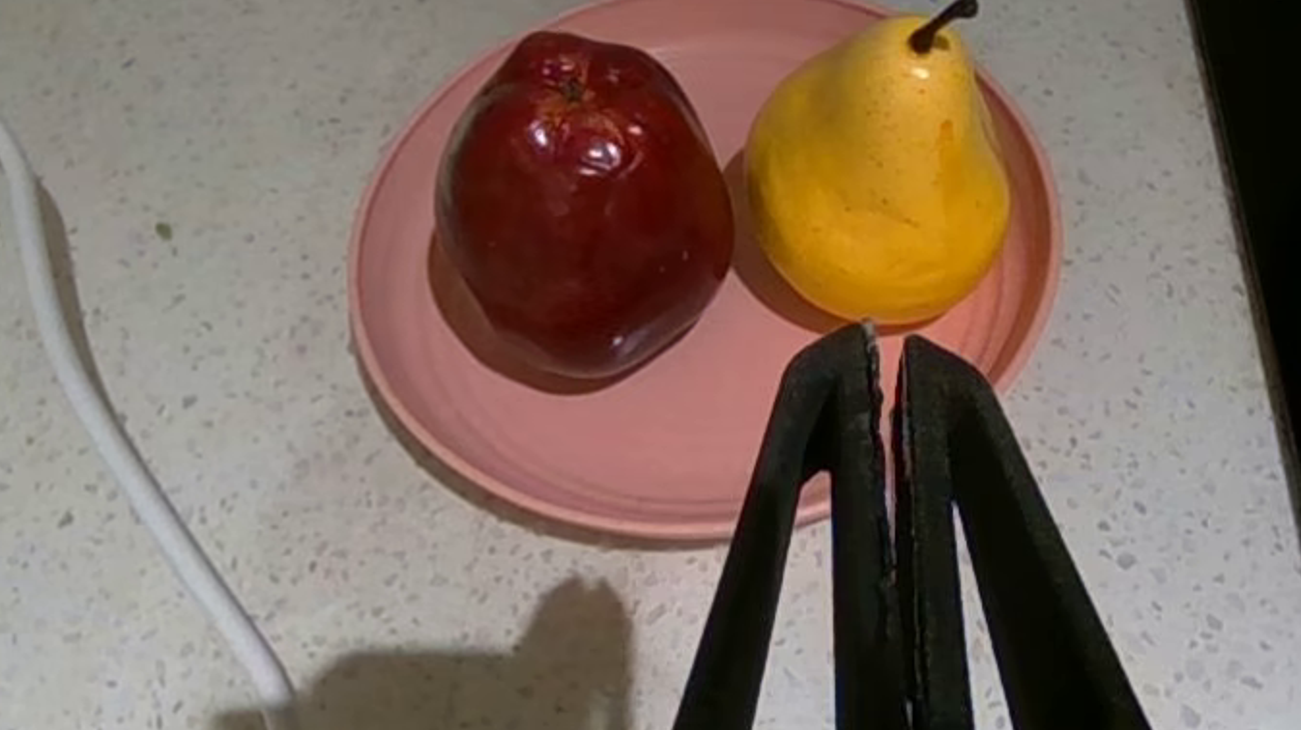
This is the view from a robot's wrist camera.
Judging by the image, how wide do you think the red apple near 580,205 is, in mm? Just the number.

68

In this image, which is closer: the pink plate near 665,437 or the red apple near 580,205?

red apple

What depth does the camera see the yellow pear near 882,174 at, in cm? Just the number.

29.5

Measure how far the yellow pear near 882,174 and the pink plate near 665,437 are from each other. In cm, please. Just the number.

8.8

